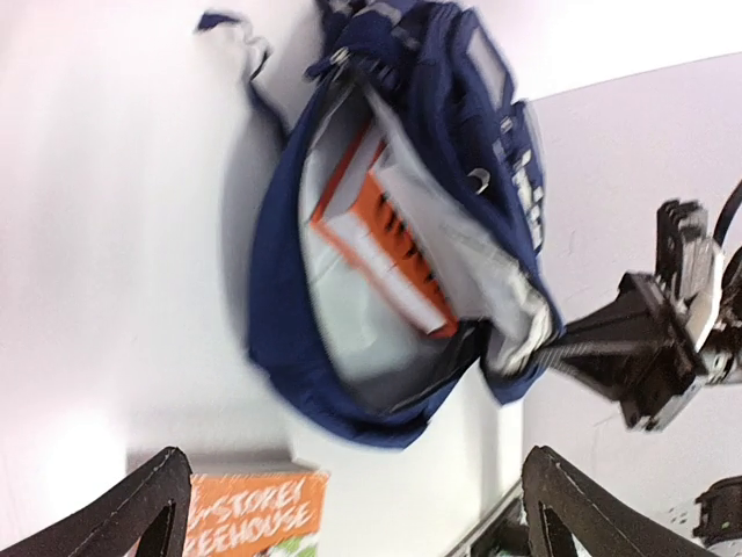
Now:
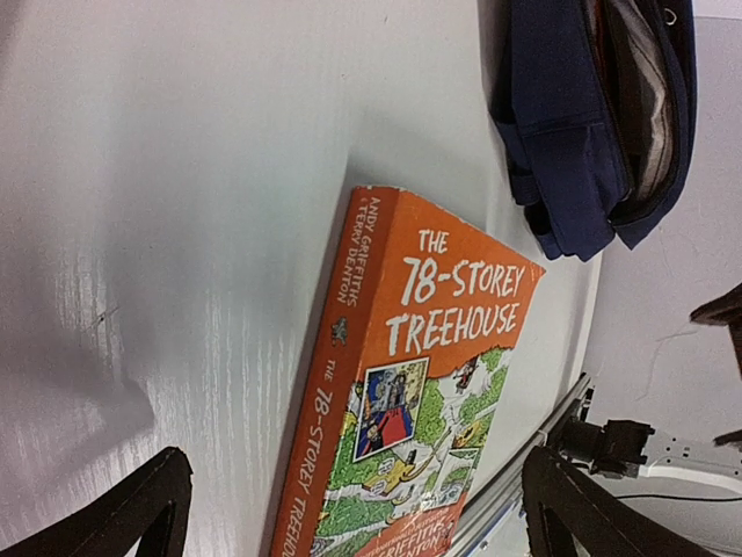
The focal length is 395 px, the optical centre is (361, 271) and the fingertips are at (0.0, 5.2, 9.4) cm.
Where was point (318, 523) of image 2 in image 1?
out of view
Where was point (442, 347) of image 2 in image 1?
[219, 552]
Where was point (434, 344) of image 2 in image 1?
[210, 551]
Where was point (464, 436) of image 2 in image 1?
out of view
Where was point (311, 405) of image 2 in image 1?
out of view
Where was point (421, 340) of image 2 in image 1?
[197, 551]
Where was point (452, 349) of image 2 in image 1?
[234, 550]
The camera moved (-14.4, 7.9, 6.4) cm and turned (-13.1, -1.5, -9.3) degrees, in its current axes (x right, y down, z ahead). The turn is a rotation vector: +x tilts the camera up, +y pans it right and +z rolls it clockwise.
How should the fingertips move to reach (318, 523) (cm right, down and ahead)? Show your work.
Same point in image 1: out of view, so can't triangulate
Estimated depth: about 13.4 cm
Right of the camera: about -1.7 cm
Down from the camera: about 10.0 cm
From the fingertips = (right, down, depth) - fingertips = (-1.7, 10.0, 13.4) - (0.0, 5.2, 9.4) = (-1.7, 4.8, 4.0) cm
Between the fingers? no
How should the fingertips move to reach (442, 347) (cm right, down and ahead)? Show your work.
Same point in image 1: (219, 552)
Lens distortion: too large to triangulate
Estimated depth: about 17.1 cm
Right of the camera = (x - centre x) * depth / focal length = (442 - 361) * 17.1 / 395 = 3.5 cm
Down from the camera = (y - centre y) * depth / focal length = (347 - 271) * 17.1 / 395 = 3.3 cm
From the fingertips = (right, down, depth) - fingertips = (3.5, 3.3, 17.1) - (0.0, 5.2, 9.4) = (3.5, -1.9, 7.7) cm
Between the fingers? no
